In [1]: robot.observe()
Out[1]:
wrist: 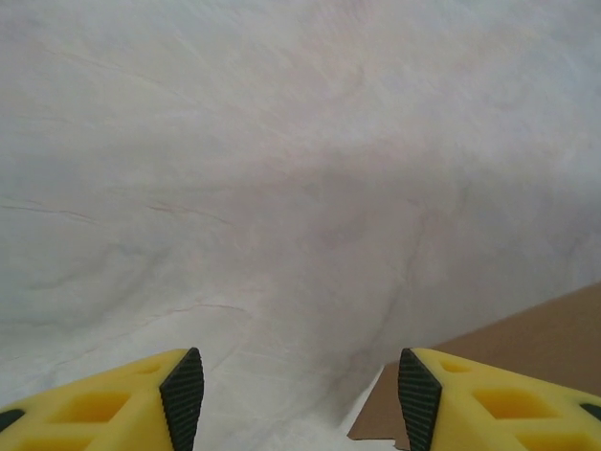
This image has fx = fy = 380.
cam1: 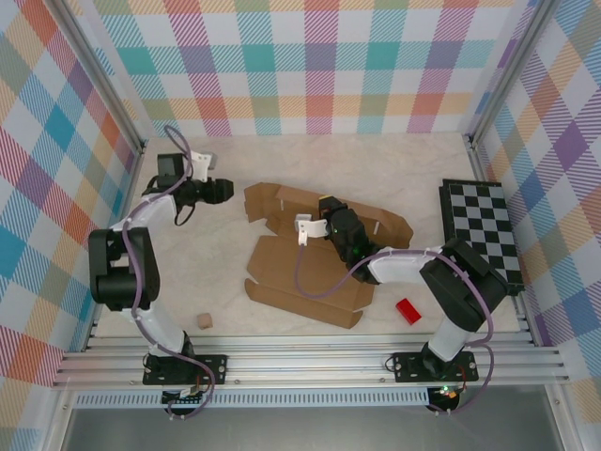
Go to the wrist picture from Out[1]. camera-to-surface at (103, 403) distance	6.9 cm
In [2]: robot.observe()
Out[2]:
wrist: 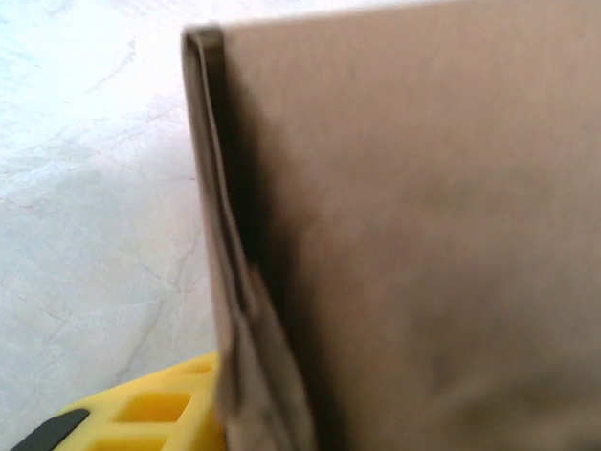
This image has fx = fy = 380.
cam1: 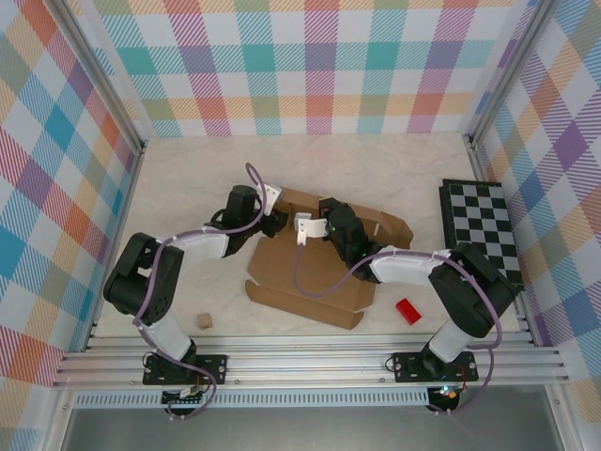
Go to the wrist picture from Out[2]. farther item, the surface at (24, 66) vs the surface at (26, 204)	The surface at (24, 66)
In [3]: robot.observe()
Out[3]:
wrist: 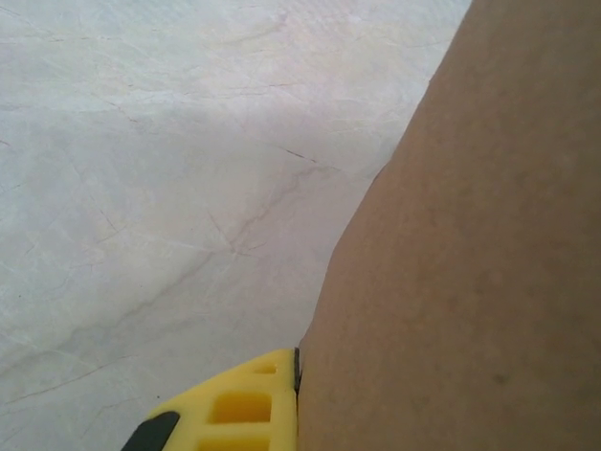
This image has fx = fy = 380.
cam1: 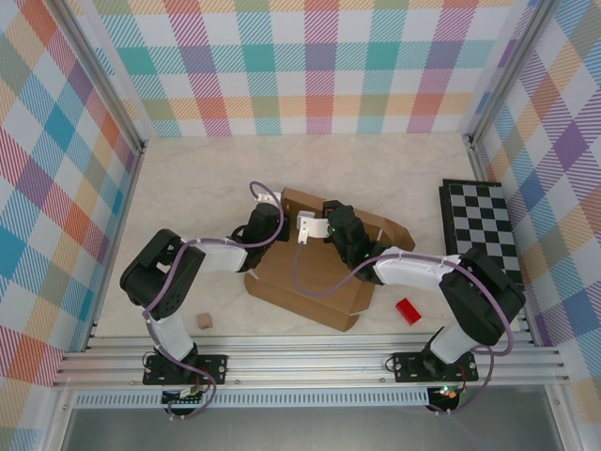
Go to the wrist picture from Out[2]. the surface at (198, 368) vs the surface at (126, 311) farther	The surface at (126, 311)
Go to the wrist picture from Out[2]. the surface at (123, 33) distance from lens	27.8 cm
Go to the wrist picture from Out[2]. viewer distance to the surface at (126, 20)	28.6 cm
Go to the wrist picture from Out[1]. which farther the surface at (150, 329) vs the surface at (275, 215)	The surface at (275, 215)
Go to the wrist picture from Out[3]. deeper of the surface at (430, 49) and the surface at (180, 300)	The surface at (430, 49)
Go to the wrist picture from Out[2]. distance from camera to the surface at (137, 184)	21.4 cm
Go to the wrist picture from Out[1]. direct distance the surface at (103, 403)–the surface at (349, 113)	28.5 cm
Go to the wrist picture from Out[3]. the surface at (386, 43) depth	27.8 cm
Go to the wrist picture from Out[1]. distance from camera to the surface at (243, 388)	20.1 cm
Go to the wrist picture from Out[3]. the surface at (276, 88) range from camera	23.6 cm
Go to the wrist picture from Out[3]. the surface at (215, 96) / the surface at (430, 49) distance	16.8 cm
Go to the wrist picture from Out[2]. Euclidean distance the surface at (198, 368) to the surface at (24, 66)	27.7 cm
